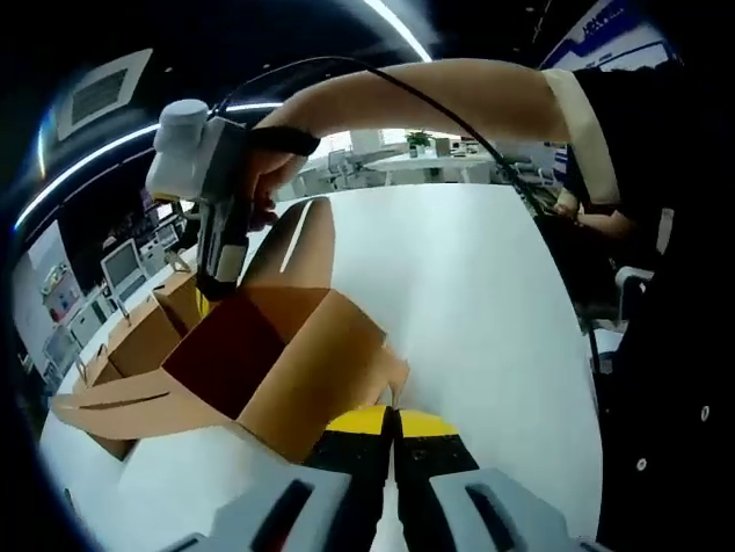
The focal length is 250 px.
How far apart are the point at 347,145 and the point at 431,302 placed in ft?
16.459

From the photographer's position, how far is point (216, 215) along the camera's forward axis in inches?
6.25

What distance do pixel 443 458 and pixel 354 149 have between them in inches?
201.83

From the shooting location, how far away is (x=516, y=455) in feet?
0.325

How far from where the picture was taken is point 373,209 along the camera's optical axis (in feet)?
1.971

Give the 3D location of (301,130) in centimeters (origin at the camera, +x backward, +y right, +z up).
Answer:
(-17.3, -5.6, 12.1)

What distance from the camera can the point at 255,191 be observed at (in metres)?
0.208

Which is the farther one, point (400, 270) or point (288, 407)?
point (400, 270)

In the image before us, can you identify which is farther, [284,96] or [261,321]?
[284,96]

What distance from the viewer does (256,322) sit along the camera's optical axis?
7.33 inches

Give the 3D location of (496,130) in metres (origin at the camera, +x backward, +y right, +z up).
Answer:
(-0.172, 0.114, 0.137)

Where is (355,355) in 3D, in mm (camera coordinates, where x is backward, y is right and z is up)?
(-142, -8, -47)

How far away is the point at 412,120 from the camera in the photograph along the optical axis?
177 mm

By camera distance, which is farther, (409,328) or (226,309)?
(409,328)

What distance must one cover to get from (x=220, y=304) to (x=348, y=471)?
0.156m

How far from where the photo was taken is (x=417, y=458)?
6.2cm

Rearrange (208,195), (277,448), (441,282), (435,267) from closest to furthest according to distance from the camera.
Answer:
(277,448), (208,195), (441,282), (435,267)

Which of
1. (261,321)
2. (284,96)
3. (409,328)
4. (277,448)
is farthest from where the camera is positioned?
(284,96)

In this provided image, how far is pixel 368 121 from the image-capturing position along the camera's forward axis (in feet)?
0.593

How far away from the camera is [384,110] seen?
0.559 ft

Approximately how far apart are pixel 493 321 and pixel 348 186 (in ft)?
15.913

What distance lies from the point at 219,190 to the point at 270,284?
0.080 m

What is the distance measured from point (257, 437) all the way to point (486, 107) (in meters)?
0.274
